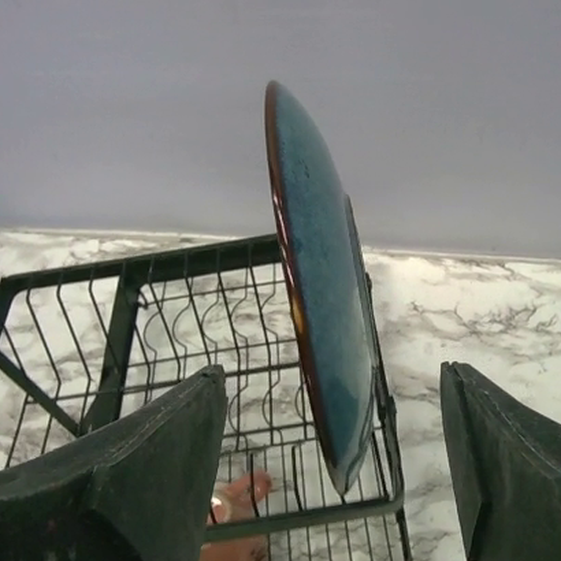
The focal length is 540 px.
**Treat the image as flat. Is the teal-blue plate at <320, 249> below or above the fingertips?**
Above.

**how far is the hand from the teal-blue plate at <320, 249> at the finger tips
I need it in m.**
Approximately 0.065 m.

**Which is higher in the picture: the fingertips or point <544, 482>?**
The fingertips.

